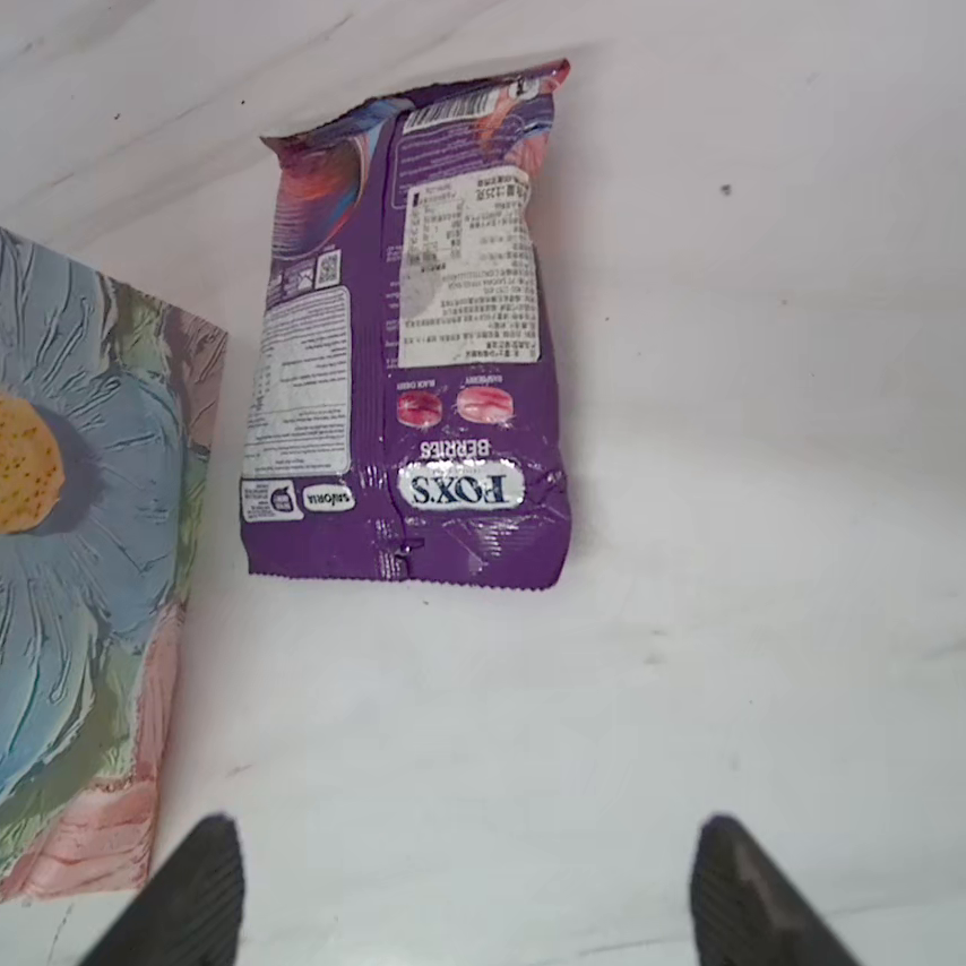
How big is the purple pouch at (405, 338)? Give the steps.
Physical span ≈ 16.3 cm
Endpoints: (405, 96), (405, 579)
Span in the image = 579 - 96 = 483 px
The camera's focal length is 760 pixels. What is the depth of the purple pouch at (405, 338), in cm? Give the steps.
Distance = focal length × physical span / span in the image = 760 × 16.3 / 483 = 25.6 cm
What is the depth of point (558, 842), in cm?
22.5
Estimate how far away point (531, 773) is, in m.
0.233
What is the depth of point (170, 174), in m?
0.371
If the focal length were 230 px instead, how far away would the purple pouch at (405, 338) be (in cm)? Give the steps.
Distance = focal length × physical span / span in the image = 230 × 16.3 / 483 = 7.8 cm
